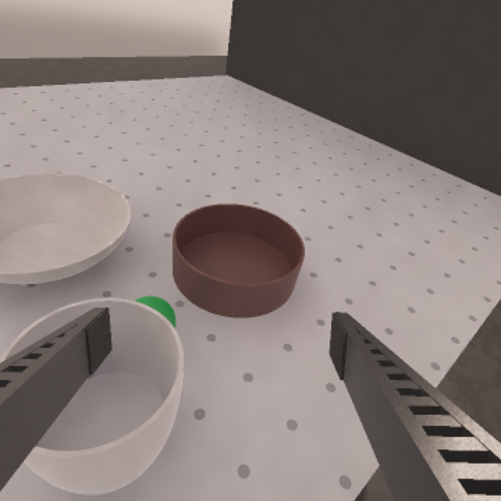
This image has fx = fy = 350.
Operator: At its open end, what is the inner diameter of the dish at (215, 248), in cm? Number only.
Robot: 12
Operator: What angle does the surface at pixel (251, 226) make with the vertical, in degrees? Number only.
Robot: 1
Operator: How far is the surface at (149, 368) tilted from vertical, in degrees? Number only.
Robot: 11
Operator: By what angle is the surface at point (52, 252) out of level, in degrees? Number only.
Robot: 0
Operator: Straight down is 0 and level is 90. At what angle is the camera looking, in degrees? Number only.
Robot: 52
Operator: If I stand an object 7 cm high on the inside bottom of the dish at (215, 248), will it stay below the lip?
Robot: No.
